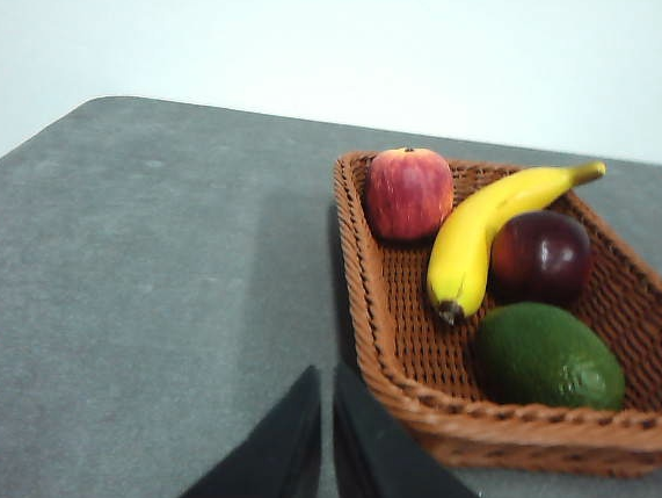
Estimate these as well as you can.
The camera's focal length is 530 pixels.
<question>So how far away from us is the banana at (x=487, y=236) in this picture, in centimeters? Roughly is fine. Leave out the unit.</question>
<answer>37</answer>
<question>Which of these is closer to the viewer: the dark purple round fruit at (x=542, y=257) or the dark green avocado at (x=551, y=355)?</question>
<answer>dark green avocado</answer>
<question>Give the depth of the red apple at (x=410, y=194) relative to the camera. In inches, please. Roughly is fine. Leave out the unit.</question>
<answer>15</answer>
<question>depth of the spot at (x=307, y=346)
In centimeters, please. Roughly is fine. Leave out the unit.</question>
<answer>32</answer>
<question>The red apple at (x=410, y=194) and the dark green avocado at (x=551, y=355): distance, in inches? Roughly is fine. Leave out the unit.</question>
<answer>7</answer>
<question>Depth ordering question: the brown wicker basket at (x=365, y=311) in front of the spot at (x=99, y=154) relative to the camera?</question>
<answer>yes</answer>
